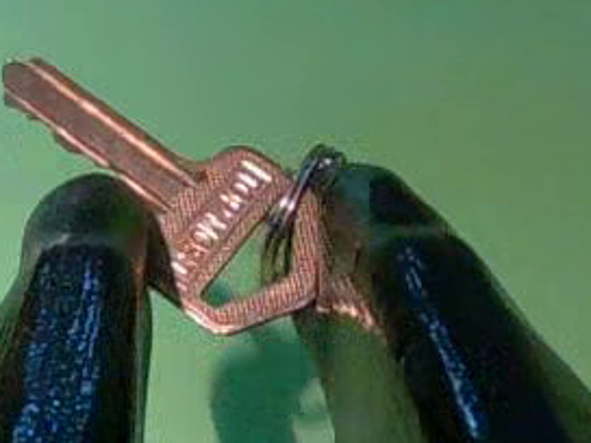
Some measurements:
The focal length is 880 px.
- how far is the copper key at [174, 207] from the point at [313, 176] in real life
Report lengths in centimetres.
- 1.7 cm or so.
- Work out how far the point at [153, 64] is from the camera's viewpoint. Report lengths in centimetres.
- 21.9 cm from the camera.
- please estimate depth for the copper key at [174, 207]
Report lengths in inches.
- Roughly 4.2 in.
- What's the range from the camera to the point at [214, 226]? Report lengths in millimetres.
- Roughly 103 mm.
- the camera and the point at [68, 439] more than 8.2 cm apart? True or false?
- False
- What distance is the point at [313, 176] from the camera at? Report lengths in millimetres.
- 107 mm or so.
